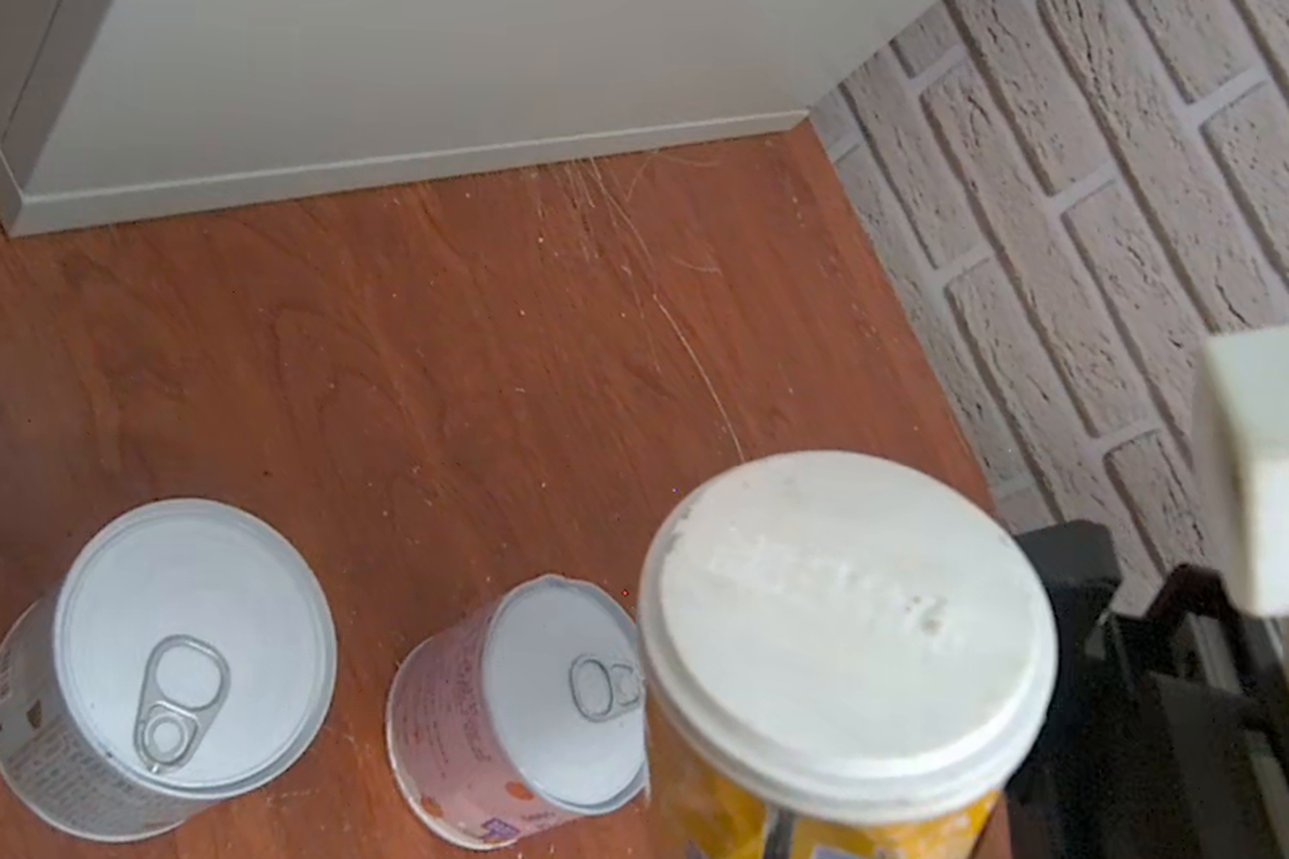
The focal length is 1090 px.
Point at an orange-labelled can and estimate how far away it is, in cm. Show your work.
Location: (846, 634)
Edge pixels: (644, 654), (1052, 689)
Size in the image = √((1052 − 644)² + (689 − 654)²) = 409 px
Actual size ≈ 6.5 cm
Distance from the camera = focal length × actual size / size in the image = 1090 × 6.5 / 409 = 17.3 cm
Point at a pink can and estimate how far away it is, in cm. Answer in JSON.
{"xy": [518, 715], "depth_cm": 34.3}
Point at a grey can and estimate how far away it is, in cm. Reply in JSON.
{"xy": [159, 667], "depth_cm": 27.8}
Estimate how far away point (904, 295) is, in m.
0.81
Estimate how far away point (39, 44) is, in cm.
31.5
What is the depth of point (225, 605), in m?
0.29
